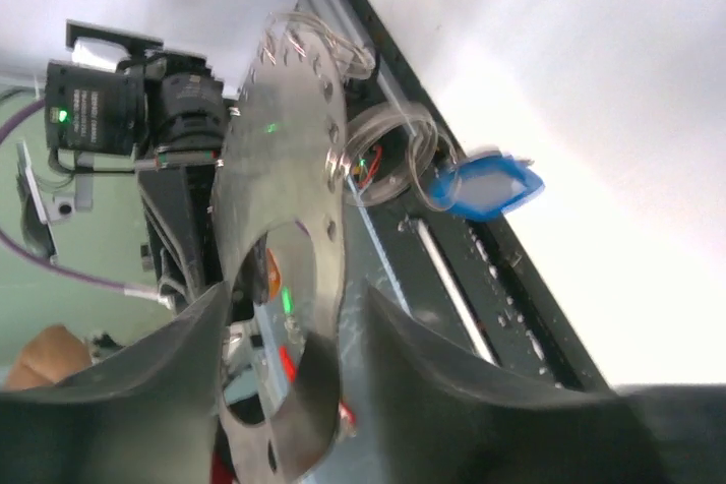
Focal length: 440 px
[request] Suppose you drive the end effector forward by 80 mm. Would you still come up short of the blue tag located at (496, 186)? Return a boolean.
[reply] true
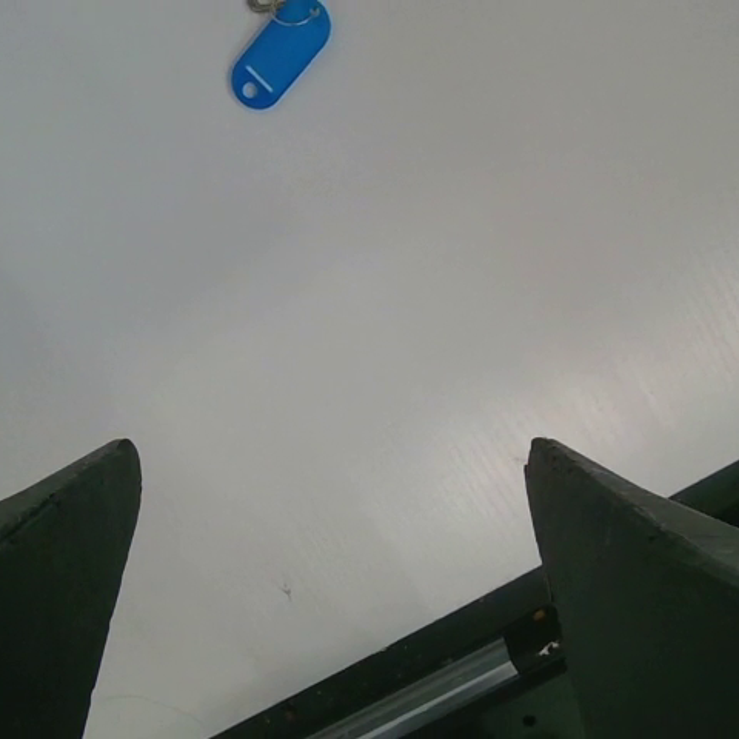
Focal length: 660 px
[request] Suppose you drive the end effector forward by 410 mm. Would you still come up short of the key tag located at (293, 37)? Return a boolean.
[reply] false
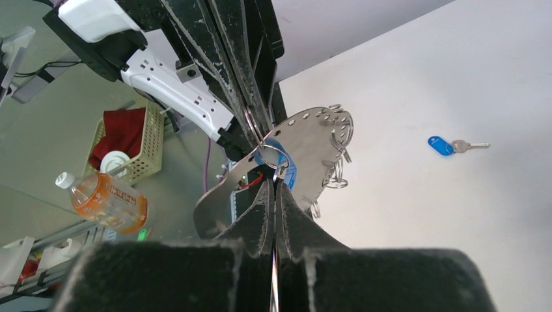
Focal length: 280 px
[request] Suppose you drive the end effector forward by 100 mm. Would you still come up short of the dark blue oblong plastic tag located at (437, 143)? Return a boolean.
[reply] true
